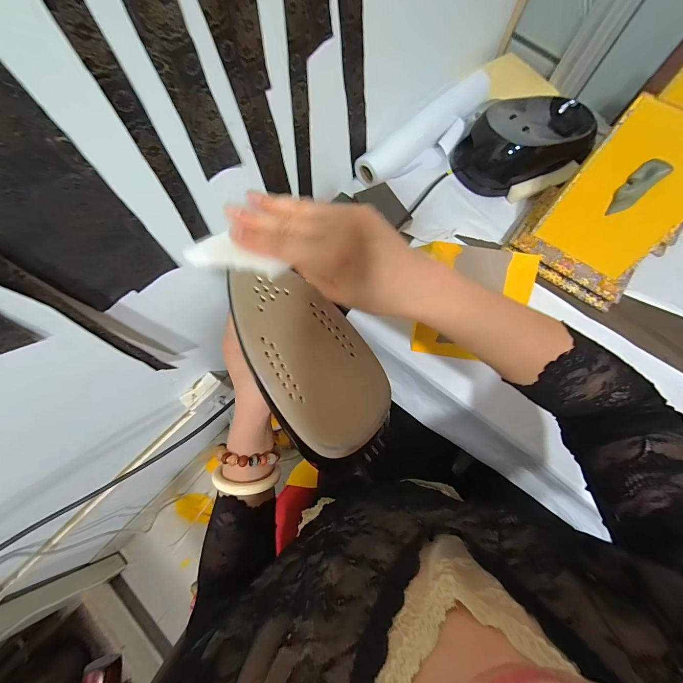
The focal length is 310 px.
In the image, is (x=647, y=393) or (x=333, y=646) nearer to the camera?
(x=333, y=646)

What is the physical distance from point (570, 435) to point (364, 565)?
24.2 centimetres

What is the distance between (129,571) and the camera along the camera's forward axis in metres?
0.98

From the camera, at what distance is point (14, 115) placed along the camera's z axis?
22.8cm

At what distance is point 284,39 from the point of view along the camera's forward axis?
342 mm

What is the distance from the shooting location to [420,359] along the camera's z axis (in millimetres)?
483

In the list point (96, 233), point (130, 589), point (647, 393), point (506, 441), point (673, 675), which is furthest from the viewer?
point (130, 589)

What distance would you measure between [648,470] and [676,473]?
0.050 feet

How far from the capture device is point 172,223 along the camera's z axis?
0.39 metres

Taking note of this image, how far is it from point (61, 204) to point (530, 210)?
27.31 inches

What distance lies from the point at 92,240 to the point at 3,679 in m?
1.28

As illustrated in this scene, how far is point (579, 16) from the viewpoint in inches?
23.65

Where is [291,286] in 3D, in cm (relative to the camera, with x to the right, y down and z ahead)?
(-4.6, -5.1, 28.2)

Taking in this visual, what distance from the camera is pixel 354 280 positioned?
22.7 centimetres

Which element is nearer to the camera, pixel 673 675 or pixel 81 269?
pixel 673 675

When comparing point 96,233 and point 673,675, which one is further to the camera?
point 96,233

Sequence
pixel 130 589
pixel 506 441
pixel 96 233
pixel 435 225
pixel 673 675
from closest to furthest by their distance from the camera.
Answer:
pixel 673 675 < pixel 96 233 < pixel 506 441 < pixel 435 225 < pixel 130 589

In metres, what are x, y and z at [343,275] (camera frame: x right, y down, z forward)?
(0.001, -0.048, 0.224)

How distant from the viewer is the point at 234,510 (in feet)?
1.14

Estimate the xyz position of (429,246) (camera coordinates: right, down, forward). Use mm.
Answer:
(130, -140, 453)

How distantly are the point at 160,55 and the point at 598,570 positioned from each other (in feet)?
1.79

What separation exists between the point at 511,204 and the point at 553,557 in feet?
1.93

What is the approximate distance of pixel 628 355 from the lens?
495 millimetres
